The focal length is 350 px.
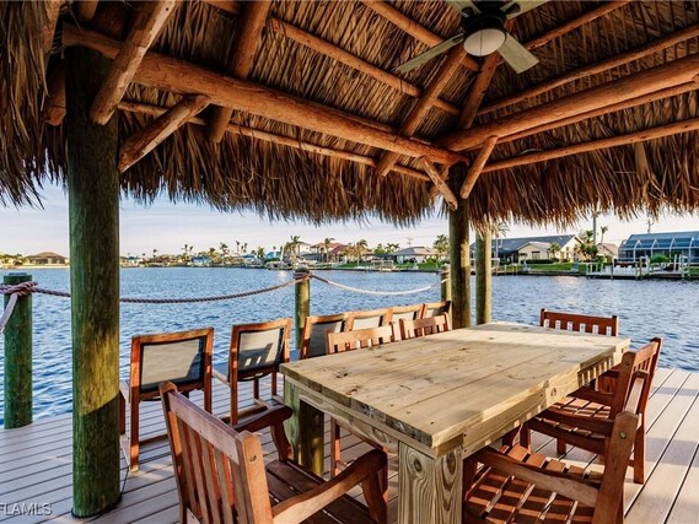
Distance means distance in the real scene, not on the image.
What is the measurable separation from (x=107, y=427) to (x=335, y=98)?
2694mm

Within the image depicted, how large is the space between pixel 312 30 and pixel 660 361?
7.11 meters

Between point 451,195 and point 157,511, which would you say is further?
point 451,195

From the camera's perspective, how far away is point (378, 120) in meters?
3.25

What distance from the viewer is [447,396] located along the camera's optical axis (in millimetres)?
1214

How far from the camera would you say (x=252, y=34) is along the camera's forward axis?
80.2 inches

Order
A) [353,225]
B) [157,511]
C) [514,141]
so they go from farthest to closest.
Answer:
1. [353,225]
2. [514,141]
3. [157,511]

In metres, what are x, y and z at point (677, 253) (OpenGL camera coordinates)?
(27.20, 0.71, -27.96)

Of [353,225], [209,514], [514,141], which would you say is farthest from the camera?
[353,225]

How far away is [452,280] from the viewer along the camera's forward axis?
3815mm

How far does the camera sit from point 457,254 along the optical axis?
3.77m

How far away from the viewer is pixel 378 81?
9.63 ft

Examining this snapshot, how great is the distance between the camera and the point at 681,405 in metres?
2.68

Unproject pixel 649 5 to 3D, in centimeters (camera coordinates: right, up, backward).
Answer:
(198, 169, -223)

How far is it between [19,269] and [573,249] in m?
48.8

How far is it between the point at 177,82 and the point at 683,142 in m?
3.94

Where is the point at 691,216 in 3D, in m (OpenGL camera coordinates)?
(3.22, 0.43, -3.18)

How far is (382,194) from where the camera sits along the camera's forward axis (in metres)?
4.19

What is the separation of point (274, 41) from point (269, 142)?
3.31ft

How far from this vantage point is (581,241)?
116 ft

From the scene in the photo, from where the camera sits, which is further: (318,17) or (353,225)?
(353,225)

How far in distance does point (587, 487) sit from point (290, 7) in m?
2.77
